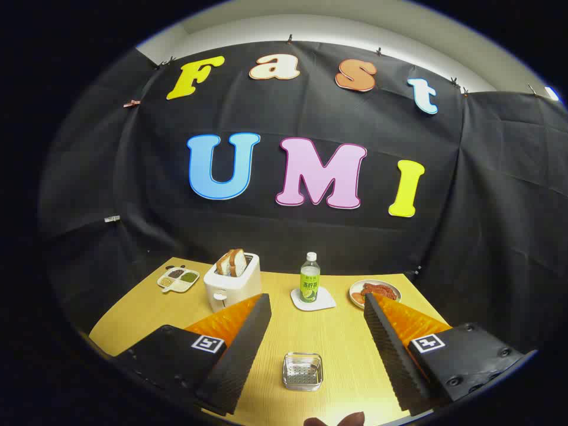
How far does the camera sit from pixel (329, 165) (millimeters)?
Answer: About 782 millimeters
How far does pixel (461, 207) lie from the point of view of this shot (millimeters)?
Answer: About 682 millimeters
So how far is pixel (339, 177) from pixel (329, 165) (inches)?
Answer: About 3.0 inches
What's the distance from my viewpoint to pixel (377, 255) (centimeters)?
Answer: About 84.1 centimeters
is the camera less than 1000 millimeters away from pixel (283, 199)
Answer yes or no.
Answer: Yes
